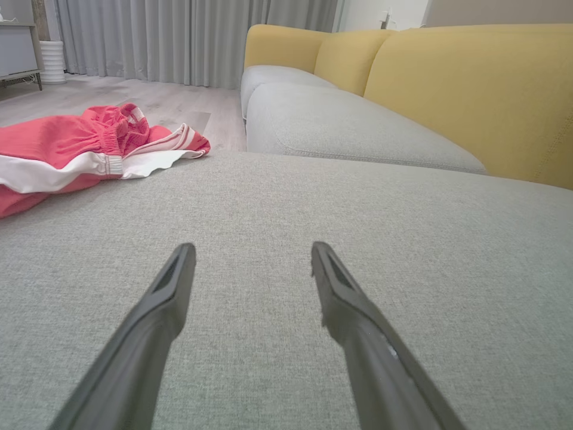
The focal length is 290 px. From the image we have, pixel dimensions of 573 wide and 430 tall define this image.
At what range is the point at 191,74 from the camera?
3.432 metres

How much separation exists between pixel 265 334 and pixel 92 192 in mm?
234

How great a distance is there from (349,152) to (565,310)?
0.496m

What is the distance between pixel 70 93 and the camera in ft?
7.513

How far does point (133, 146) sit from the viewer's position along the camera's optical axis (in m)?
0.371

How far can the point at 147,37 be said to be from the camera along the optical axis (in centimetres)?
317.8

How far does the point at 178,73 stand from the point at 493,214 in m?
3.799

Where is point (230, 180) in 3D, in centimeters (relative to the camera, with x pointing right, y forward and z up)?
(-6.6, 34.2, 4.1)

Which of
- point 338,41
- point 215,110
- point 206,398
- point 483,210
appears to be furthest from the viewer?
point 215,110

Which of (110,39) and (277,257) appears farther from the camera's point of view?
(110,39)

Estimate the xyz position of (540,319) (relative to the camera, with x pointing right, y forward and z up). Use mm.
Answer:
(194, 233, -80)

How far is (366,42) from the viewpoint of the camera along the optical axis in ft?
5.651

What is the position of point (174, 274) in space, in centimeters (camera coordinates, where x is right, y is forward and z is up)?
(-3.4, 8.4, -1.8)

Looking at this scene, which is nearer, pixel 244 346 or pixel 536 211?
pixel 244 346

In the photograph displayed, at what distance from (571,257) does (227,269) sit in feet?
1.145

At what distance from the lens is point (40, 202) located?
0.249 metres

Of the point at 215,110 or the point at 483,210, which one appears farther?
the point at 215,110

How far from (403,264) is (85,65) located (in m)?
4.253

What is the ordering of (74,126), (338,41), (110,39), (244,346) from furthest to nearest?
1. (110,39)
2. (338,41)
3. (74,126)
4. (244,346)

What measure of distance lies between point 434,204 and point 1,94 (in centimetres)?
301.9

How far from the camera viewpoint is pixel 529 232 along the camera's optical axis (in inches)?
13.50

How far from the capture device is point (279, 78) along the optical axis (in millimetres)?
1751

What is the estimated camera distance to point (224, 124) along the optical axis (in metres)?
2.068
